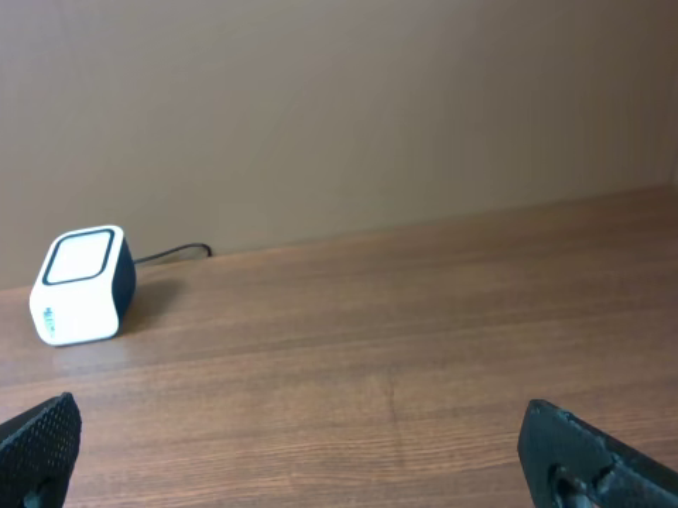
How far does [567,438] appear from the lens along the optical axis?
0.272 ft

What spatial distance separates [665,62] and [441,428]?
1.720 feet

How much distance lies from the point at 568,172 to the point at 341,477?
1.649ft

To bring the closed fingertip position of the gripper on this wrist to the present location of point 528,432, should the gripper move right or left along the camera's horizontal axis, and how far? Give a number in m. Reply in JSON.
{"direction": "right", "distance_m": 0.047}

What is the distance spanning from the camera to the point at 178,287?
0.55 m

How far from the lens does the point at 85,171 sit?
55.4 centimetres

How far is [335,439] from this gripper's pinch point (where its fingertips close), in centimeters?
24.3

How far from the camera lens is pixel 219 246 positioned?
2.023 feet

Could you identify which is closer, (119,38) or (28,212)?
(119,38)

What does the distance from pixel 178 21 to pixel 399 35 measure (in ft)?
0.81

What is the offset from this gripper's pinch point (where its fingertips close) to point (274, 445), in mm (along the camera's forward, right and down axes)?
(224, -37, 100)

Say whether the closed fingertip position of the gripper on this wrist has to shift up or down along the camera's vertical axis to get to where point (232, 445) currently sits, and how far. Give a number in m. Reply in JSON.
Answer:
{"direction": "down", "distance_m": 0.103}

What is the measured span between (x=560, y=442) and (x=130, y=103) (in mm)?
566

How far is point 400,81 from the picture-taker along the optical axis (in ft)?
1.79

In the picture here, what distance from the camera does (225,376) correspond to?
0.39 metres

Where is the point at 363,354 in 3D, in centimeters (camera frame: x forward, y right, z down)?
(39.6, 2.0, 8.6)

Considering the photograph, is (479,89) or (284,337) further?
(479,89)

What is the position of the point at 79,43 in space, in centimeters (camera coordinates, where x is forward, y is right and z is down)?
(49.0, -29.3, -23.9)

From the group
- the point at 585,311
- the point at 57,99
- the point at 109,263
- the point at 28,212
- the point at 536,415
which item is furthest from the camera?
the point at 28,212

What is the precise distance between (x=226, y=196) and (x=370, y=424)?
366mm

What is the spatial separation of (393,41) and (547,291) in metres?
0.32

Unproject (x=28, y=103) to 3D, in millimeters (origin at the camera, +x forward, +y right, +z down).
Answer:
(512, -370, -180)

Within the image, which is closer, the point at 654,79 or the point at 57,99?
the point at 57,99

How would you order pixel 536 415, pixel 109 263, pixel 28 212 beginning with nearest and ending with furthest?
pixel 536 415
pixel 109 263
pixel 28 212

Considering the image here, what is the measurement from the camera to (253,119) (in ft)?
1.79

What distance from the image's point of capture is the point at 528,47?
0.54m

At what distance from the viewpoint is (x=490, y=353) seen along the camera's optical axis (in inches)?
14.94
